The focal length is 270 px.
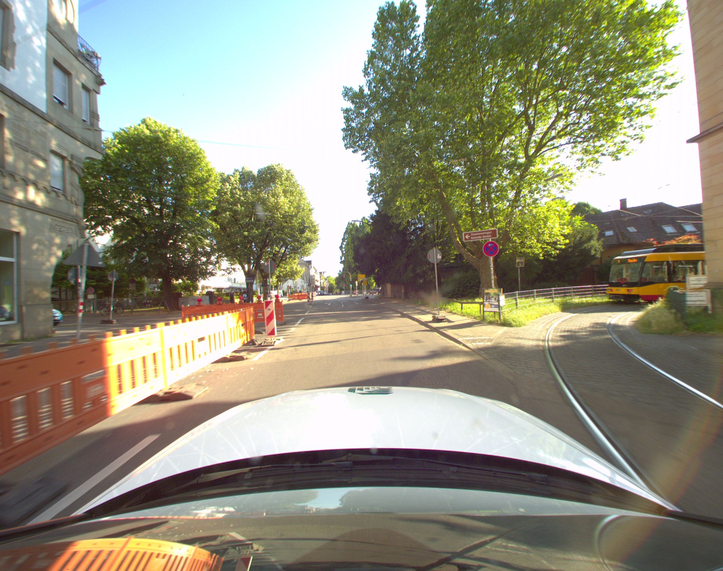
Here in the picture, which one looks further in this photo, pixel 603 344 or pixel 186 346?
pixel 603 344

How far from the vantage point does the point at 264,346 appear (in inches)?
302

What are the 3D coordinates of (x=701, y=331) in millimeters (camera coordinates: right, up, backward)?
(8199, -1160, -6622)

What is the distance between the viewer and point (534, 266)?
78.6 feet

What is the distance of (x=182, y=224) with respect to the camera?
66.0 ft

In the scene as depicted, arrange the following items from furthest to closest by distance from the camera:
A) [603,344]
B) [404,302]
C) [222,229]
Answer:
[222,229], [404,302], [603,344]

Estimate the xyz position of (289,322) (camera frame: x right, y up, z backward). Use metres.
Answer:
(-3.67, -1.82, -12.85)

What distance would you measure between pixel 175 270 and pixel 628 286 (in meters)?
30.9

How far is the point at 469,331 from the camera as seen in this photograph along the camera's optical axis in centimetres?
817

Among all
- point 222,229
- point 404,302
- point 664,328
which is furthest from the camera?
point 222,229

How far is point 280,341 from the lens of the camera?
26.4ft

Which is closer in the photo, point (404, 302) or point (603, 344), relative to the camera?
point (603, 344)

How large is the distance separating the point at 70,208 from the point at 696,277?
82.6ft

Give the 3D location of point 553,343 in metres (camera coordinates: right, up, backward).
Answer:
(4.43, -1.39, -6.42)

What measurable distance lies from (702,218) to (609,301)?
355 inches

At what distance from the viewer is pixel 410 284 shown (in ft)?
100.0

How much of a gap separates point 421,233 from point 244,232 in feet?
57.0

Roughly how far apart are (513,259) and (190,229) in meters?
27.5

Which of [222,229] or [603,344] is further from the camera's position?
[222,229]

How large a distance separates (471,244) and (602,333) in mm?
14727

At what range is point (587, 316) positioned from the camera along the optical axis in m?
10.8

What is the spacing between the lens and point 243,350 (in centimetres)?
729

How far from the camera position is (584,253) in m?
23.6
